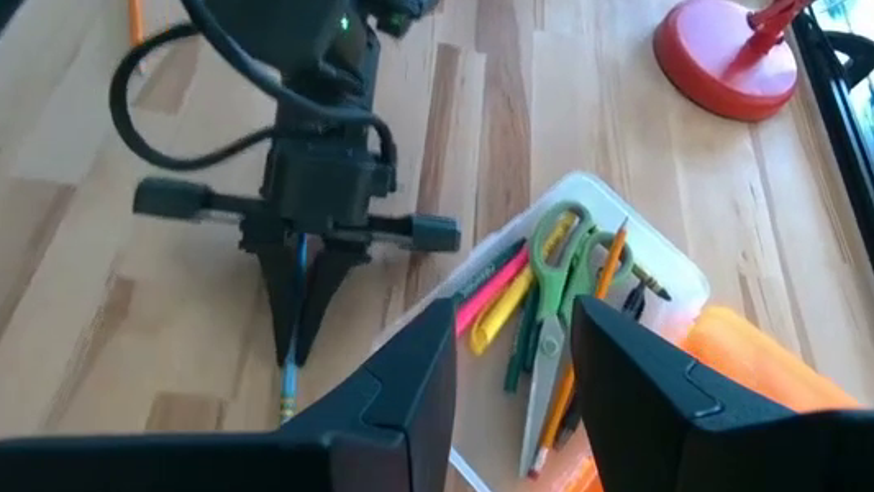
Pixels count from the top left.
need to line the fingers up with the orange pencil at [617, 251], which way, left or right? -> Right.
Looking at the wrist camera feed, what's the up/down separation between the box at [489, 409] and the gripper's pointing line? -> 0.166 m down.
How far ahead of the fingertips is the orange pencil at [617, 251], measured along the gripper's pointing direction? -> 0.250 m.
The box at [489, 409]: still ahead of the fingertips after they advance 0.1 m in the direction they face? -> Yes.
